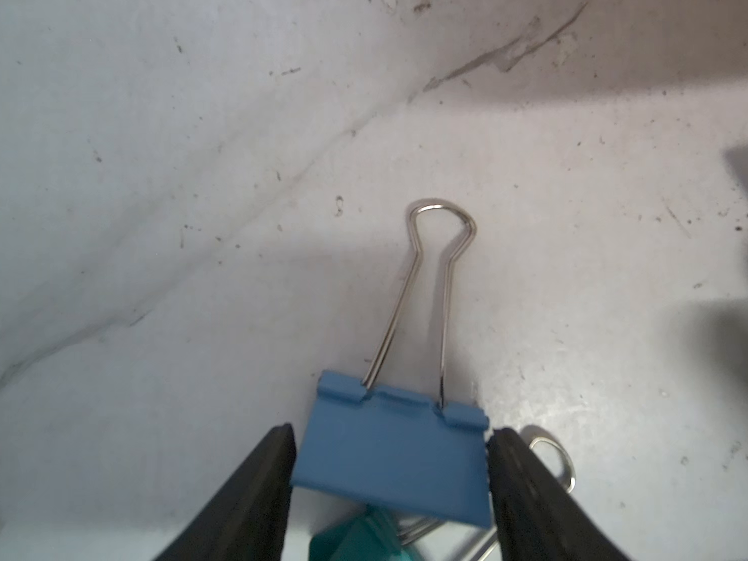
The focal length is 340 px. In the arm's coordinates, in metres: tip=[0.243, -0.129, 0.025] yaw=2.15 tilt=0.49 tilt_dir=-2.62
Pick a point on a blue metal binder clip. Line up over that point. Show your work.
Blue metal binder clip: pixel (393, 462)
Where the gripper would land: (397, 446)
Gap right in the image ≈ -0.001 m
Gap up in the image ≈ 0.000 m
Image right, in the arm's axes = (cos(yaw), sin(yaw)) = (cos(2.15), sin(2.15)) = (-0.547, 0.837)
Image up, in the arm's axes = (-sin(yaw), cos(yaw)) = (-0.837, -0.547)
Move = gap right × image right + gap up × image up = -0.001 × (-0.547, 0.837) + 0.000 × (-0.837, -0.547) = (0.001, -0.001) m
Goal = tip + move = (0.243, -0.129) + (0.001, -0.001) = (0.244, -0.130) m
Distance to move = √(0.001² + (-0.001)²) = 0.001 m
Lined up before the move (within 0.02 m)? 0.001 < 0.02, so yes
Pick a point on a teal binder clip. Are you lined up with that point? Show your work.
Teal binder clip: pixel (360, 537)
Where the gripper would land: (397, 446)
Gap right in the image ≈ -0.010 m
Gap up in the image ≈ -0.024 m
Image right, in the arm's axes = (cos(yaw), sin(yaw)) = (cos(2.15), sin(2.15)) = (-0.547, 0.837)
Image up, in the arm's axes = (-sin(yaw), cos(yaw)) = (-0.837, -0.547)
Move = gap right × image right + gap up × image up = -0.010 × (-0.547, 0.837) + (-0.024) × (-0.837, -0.547) = (0.026, 0.005) m
Goal = tip + move = (0.243, -0.129) + (0.026, 0.005) = (0.269, -0.124) m
Distance to move = √(0.026² + 0.005²) = 0.026 m
Lined up (within 0.02 m)? 0.026 ≥ 0.02, so no
